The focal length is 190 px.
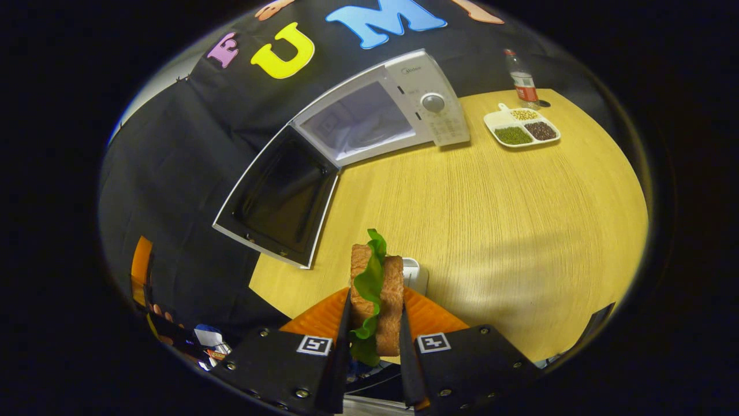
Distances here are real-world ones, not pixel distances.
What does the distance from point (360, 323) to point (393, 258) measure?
61mm

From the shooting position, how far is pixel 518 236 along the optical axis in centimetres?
20.0

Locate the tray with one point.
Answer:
[521,128]

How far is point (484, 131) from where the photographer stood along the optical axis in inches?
13.30

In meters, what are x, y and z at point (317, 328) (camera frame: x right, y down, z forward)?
(-0.029, 0.071, 0.079)

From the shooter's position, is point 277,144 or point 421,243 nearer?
point 421,243

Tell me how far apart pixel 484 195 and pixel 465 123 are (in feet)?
0.546

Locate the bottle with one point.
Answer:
(522,81)

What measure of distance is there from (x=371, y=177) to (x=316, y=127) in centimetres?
22.0

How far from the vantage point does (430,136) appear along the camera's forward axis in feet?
1.198

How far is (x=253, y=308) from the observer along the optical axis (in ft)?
2.721

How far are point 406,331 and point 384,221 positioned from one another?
28.0 centimetres

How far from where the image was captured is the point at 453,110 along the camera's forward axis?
26.9 centimetres

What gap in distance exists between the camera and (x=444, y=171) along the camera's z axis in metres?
0.340

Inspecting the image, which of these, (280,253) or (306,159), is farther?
(306,159)

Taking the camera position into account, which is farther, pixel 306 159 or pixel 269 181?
pixel 306 159

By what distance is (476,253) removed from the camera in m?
0.227

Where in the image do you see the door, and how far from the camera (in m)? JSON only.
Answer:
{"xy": [280, 199], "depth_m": 0.353}

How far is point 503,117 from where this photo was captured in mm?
314

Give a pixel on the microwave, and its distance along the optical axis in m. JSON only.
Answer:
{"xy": [381, 112], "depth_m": 0.428}

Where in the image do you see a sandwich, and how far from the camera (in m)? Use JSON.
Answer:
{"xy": [378, 297], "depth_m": 0.112}

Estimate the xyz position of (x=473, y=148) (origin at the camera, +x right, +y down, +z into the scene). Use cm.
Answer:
(21.7, -15.2, 32.9)
